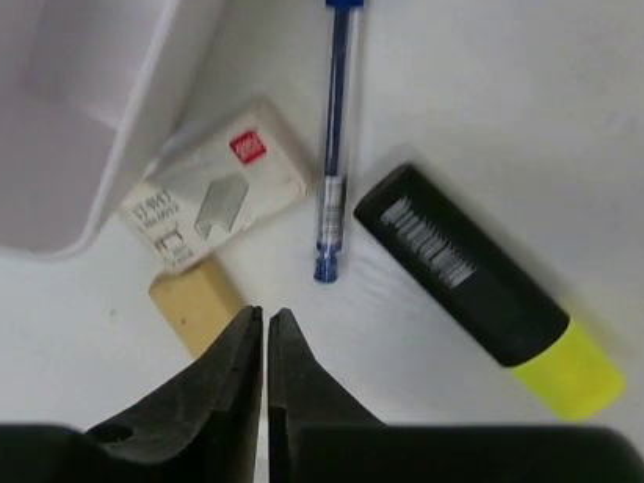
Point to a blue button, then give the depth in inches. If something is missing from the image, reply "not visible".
not visible

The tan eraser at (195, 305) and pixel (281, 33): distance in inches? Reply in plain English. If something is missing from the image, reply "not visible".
I get 3.5 in.

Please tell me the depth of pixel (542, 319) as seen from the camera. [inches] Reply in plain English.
7.6 in or so.

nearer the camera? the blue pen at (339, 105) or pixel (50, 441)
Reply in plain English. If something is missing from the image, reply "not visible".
Pixel (50, 441), by the look of it.

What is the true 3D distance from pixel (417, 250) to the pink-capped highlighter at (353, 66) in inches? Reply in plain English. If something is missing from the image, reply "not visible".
not visible

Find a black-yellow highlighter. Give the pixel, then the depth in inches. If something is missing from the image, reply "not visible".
(480, 286), 7.5 in

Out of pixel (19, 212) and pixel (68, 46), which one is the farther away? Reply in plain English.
That would be pixel (68, 46).

